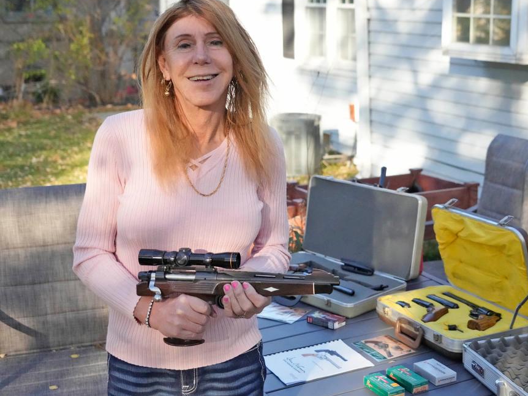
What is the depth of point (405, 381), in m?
2.596
